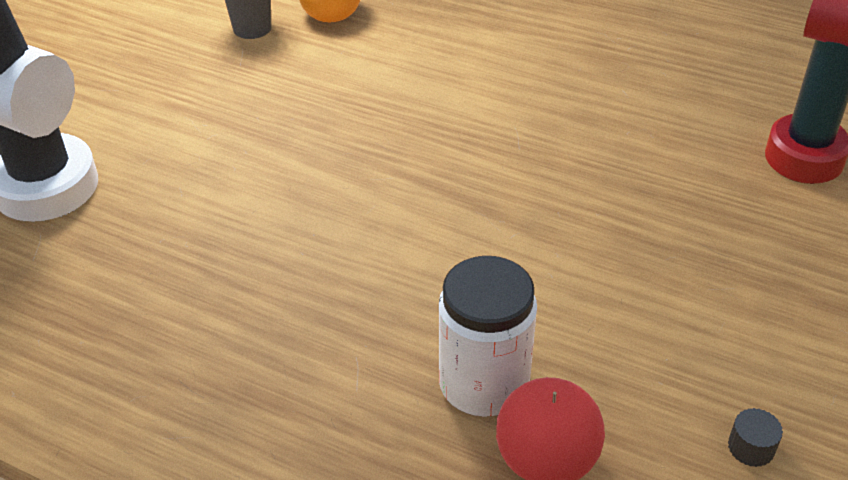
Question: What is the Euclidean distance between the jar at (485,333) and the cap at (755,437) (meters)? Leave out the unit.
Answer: 0.221

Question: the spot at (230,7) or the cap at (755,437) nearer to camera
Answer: cap at (755,437)

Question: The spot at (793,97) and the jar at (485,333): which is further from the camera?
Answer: spot at (793,97)

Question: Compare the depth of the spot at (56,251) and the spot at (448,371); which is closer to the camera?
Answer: spot at (448,371)

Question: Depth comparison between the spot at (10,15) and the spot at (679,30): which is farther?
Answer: spot at (679,30)

